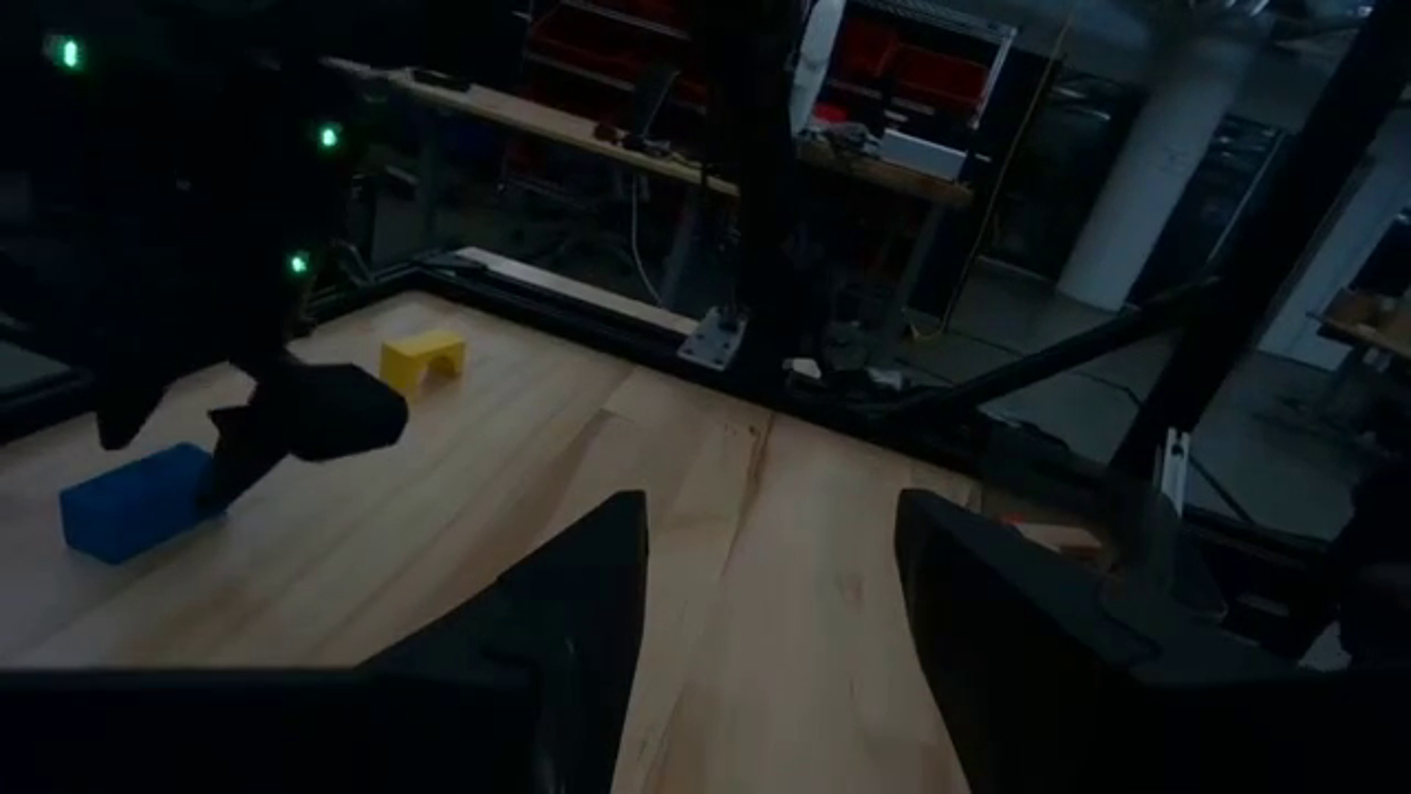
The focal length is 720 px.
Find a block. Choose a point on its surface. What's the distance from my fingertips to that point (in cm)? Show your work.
Where the fingertips would meet: at (776, 529), depth ~ 11.0 cm
Block: at (128, 508), depth ~ 33.1 cm
Forward = object depth - fingertip depth = 33.1 - 11.0 = 22.1 cm
Right of the fingertips ~ -28.2 cm
Down from the fingertips ~ 3.0 cm
Straight-line distance = sqrt(forward**2 + right**2 + down**2) = sqrt(22.1**2 + (-28.2)**2 + 3.0**2) = 36.0 cm
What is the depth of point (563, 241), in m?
3.58
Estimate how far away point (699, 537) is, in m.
0.49
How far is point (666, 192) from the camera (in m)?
3.35
